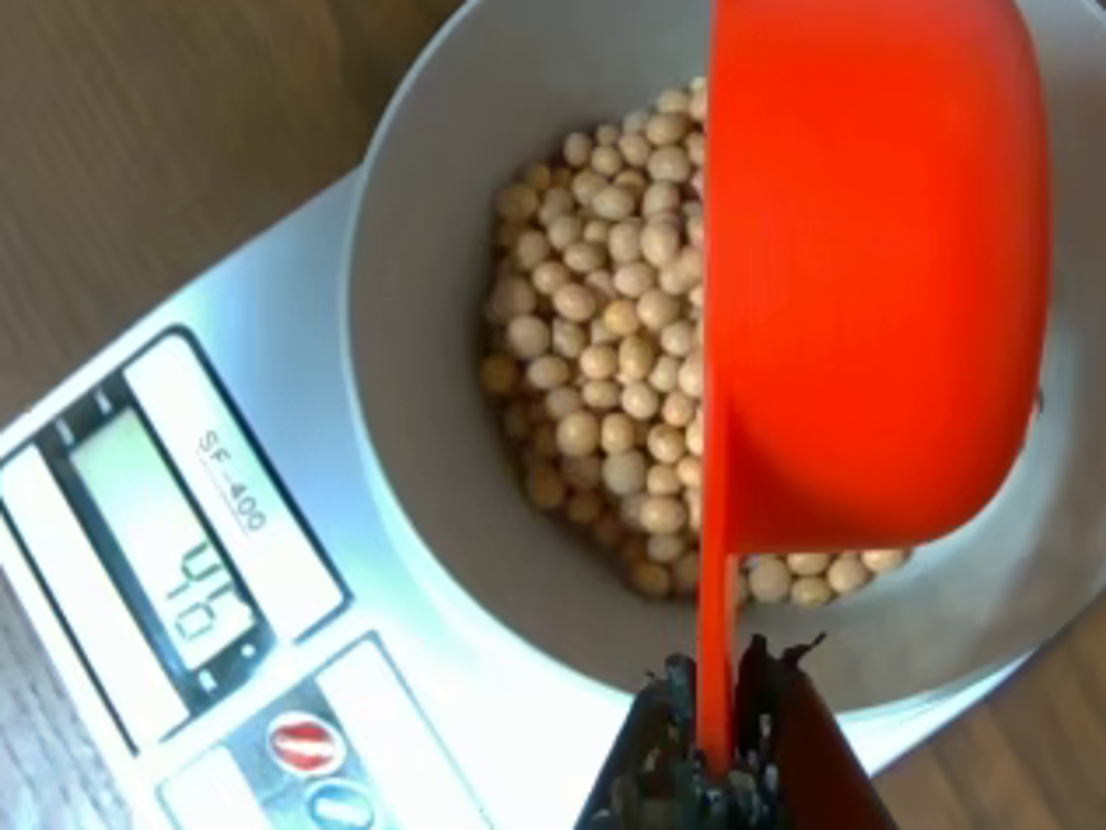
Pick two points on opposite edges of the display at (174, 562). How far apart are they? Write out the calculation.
Real span ≈ 5.1 cm
Edges: (98, 432), (224, 647)
Apparent span = √((224 - 98)² + (647 - 432)²) = 249 px
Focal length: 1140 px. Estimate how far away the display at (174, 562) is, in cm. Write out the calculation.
Distance from the camera = focal length × real span / apparent span = 1140 × 5.1 / 249 = 23.3 cm
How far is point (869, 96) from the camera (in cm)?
9.4
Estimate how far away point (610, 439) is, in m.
0.182
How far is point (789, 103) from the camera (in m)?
0.094
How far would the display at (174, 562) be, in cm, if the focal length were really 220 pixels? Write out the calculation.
Distance from the camera = focal length × real span / apparent span = 220 × 5.1 / 249 = 4.5 cm
